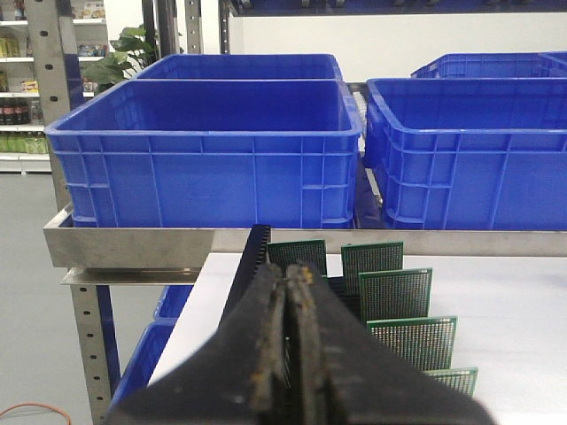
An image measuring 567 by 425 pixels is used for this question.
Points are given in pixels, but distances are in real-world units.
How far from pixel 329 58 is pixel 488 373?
833 millimetres

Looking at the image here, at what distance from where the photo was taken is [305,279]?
0.337 ft

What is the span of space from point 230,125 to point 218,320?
474 millimetres

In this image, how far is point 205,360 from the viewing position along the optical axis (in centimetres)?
6.9

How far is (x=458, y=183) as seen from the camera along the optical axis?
0.583m

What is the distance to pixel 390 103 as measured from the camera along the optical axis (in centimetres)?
81.8

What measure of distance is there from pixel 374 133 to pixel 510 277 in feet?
0.996

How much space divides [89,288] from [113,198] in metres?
0.259

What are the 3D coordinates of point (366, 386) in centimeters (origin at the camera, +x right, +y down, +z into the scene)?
(1.1, 2.6, 6.0)

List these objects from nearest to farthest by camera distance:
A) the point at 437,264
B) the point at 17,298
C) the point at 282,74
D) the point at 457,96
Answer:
the point at 437,264 → the point at 457,96 → the point at 282,74 → the point at 17,298

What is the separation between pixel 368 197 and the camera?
704mm

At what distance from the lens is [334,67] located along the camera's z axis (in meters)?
0.964

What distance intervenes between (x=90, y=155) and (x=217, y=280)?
231mm

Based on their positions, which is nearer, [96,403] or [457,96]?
[457,96]

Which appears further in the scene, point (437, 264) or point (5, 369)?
point (5, 369)

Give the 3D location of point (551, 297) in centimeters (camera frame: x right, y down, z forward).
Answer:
(31.0, 12.0, 51.0)

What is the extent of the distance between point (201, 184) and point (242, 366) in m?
0.535

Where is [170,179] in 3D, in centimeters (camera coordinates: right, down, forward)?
(-15.2, -2.0, 58.6)

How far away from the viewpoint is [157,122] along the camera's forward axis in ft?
2.827

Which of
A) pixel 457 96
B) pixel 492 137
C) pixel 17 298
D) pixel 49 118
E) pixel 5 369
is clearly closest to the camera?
pixel 492 137

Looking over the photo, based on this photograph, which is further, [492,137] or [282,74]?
[282,74]

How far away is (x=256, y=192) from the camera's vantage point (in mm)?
593

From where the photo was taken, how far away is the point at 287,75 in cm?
110.1
